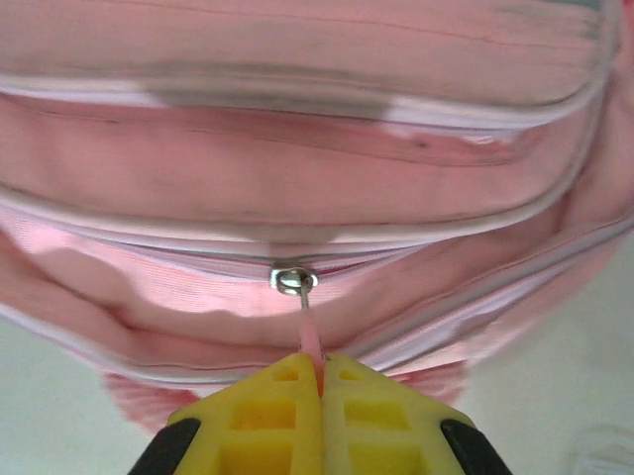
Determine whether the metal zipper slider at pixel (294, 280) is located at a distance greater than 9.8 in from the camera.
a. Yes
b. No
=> b.
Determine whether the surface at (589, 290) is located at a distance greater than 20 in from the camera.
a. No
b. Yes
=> a.
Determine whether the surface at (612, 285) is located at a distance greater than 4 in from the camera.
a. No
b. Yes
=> b.
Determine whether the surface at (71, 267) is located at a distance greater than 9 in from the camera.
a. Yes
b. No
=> b.
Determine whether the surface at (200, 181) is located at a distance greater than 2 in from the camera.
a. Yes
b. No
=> a.
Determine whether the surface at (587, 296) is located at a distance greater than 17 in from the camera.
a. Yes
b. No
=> b.
